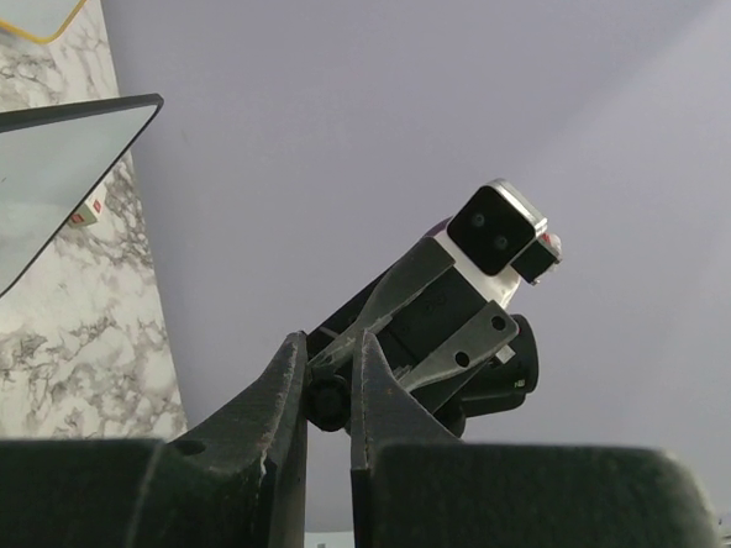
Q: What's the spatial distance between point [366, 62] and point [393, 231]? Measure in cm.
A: 26.3
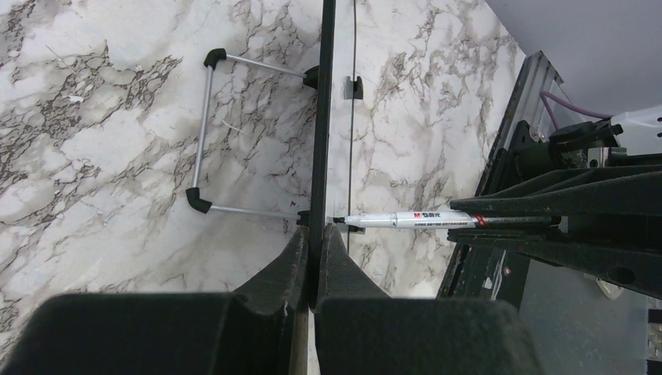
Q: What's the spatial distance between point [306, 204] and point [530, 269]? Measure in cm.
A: 38.7
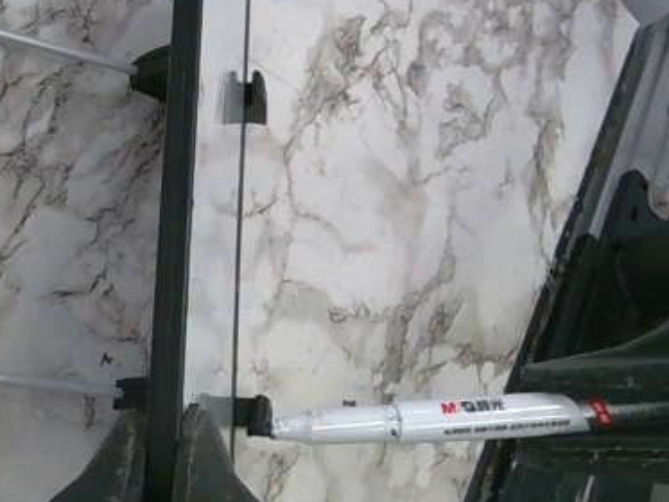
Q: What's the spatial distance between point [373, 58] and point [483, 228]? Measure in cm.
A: 12.8
